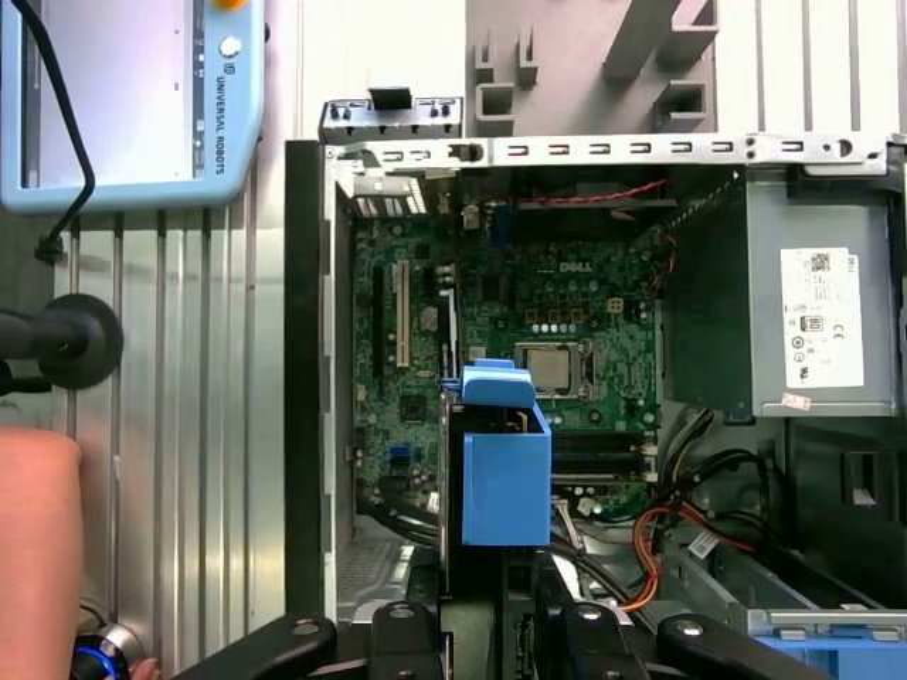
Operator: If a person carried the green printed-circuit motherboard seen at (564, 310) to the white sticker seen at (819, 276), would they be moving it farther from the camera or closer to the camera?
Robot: closer
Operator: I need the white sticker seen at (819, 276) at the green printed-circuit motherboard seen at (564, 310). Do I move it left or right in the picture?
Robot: left
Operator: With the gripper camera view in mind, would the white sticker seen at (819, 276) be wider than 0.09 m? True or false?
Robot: false
